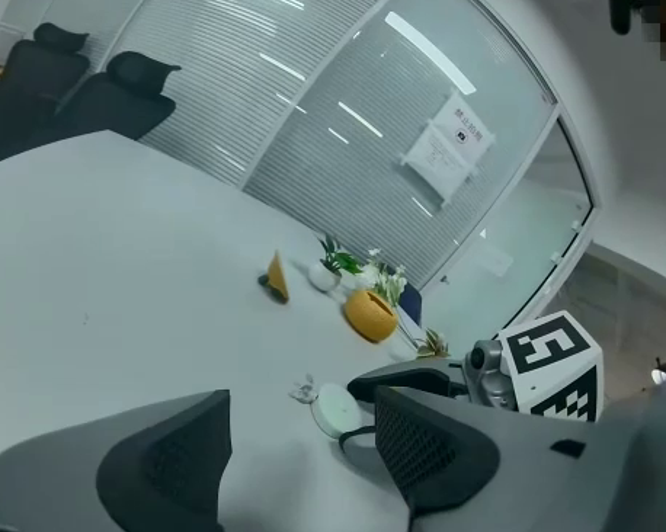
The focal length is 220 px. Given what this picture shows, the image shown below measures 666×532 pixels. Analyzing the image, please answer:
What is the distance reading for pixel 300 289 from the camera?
1.177ft

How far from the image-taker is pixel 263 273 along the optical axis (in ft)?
1.053

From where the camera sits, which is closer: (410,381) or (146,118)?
(410,381)

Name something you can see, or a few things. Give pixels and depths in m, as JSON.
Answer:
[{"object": "tape measure", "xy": [335, 410], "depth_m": 0.169}]

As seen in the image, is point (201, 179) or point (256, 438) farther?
point (201, 179)

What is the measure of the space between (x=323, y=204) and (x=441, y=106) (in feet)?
2.509

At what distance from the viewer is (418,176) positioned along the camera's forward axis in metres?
1.034

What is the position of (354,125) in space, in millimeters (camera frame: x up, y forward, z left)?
(639, 925, -107)

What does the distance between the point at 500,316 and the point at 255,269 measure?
1.942 m

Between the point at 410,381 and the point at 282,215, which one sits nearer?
the point at 410,381

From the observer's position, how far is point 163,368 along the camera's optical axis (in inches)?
4.34

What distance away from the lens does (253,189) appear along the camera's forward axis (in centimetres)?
97.2

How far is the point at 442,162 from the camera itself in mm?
1003

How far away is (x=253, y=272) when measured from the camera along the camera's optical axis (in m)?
0.303

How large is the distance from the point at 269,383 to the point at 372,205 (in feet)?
3.328

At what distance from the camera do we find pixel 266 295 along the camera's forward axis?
27.7cm

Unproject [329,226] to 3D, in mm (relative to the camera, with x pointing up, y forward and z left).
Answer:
(197, 1078, 16)
